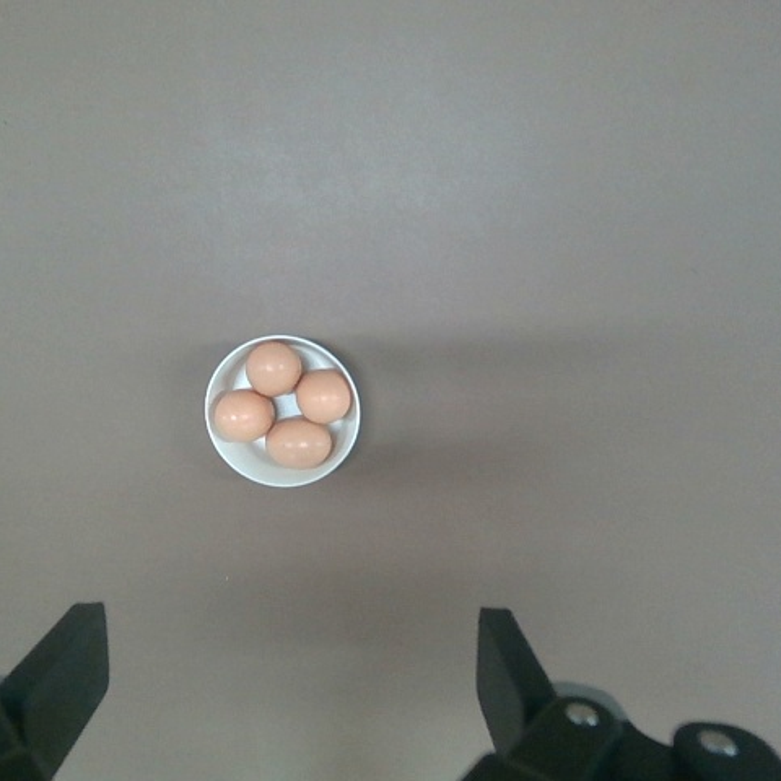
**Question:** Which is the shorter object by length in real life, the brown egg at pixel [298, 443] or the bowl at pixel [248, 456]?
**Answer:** the brown egg

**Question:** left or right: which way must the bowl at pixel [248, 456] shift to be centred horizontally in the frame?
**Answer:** right

